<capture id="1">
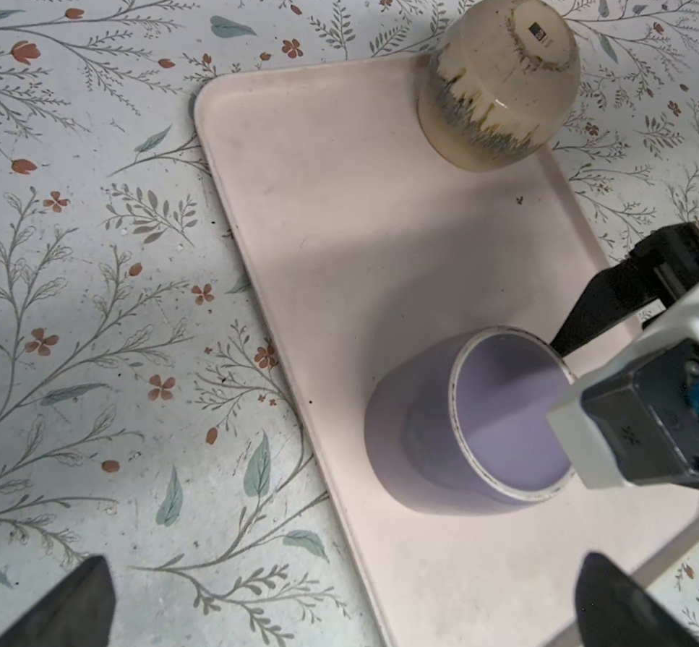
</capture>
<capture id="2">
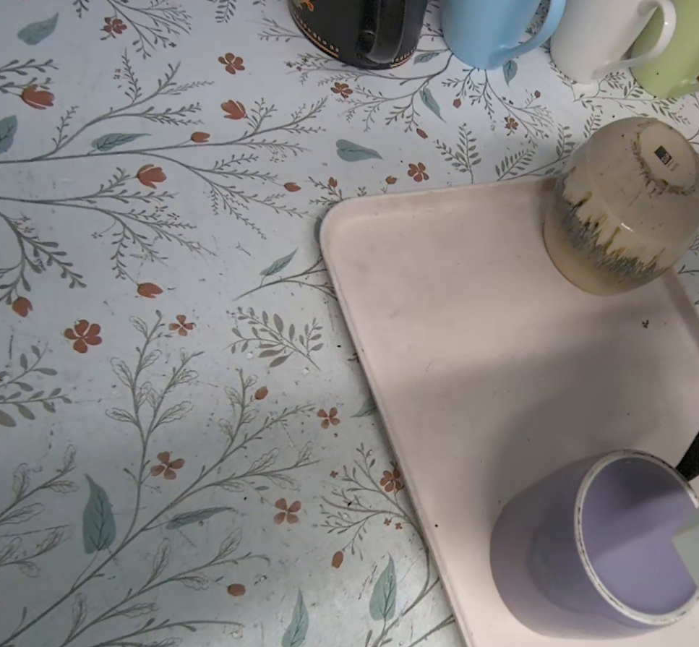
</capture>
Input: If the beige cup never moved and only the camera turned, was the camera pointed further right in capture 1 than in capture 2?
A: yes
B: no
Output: A: yes
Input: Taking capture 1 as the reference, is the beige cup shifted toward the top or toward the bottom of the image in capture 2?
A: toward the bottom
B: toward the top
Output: A: toward the bottom
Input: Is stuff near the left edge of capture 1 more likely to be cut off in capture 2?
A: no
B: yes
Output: A: no
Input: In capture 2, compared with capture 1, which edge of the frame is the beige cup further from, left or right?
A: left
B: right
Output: A: left
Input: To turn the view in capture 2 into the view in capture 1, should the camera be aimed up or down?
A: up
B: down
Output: B: down
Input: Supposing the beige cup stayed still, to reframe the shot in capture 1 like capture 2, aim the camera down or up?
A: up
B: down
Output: A: up
